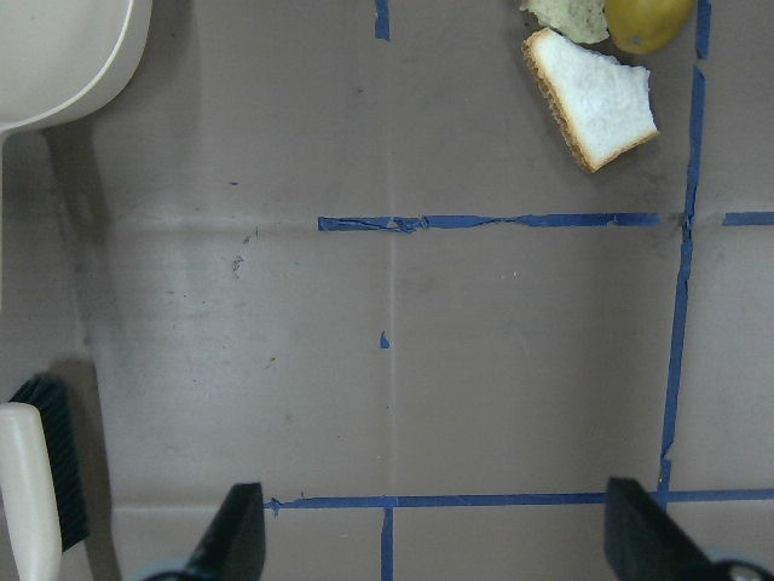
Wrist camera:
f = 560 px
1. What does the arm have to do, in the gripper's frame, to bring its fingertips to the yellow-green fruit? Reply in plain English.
Expressed in the hand's own frame, the displacement to the yellow-green fruit is 154 mm right, 207 mm up and 231 mm forward.
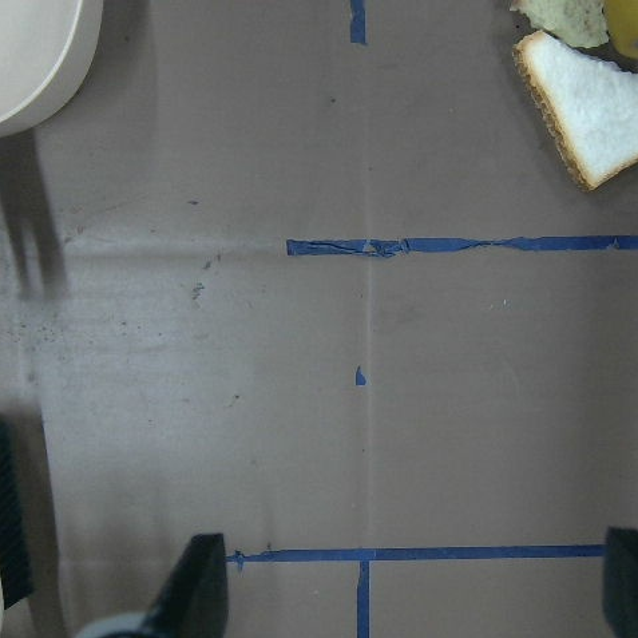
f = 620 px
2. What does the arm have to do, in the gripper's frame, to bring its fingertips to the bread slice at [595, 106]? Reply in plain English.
Expressed in the hand's own frame, the displacement to the bread slice at [595, 106] is 139 mm right, 170 mm up and 269 mm forward.
